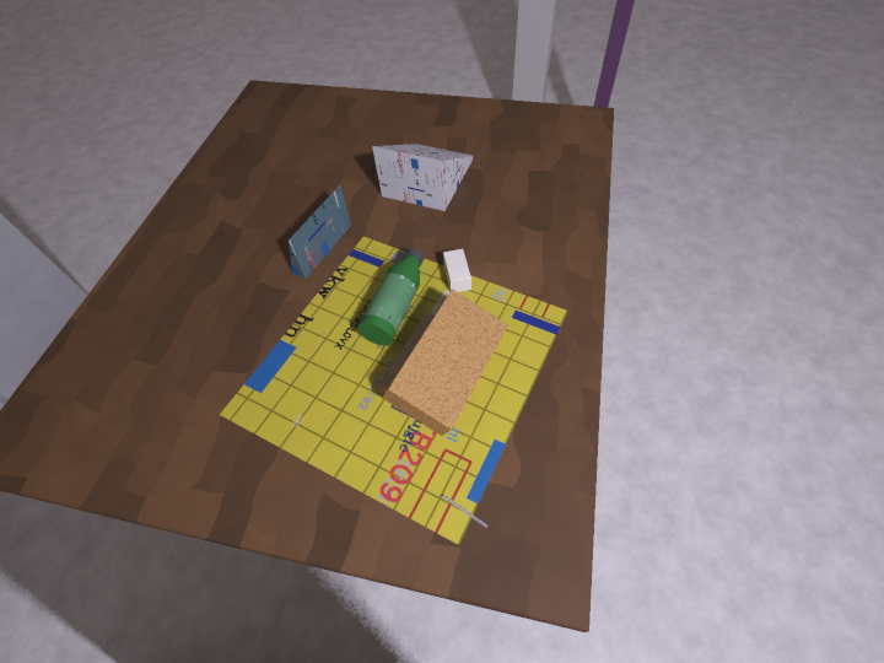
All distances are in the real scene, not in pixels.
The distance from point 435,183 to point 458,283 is 19 cm.
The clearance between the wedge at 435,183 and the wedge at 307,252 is 9 cm.
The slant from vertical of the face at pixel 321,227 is 0 degrees.
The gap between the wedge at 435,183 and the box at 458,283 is 12 cm.
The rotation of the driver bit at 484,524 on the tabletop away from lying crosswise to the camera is 35 degrees.
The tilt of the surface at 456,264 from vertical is 90 degrees.
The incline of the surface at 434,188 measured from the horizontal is 90 degrees.
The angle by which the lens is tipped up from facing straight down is 33 degrees.
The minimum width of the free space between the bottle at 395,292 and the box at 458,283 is 3 cm.
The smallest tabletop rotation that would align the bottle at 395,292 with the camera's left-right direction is 70 degrees.
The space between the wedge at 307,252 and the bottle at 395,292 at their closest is 13 cm.
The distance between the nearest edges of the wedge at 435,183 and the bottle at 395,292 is 13 cm.
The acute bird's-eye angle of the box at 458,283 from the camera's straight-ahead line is 6 degrees.
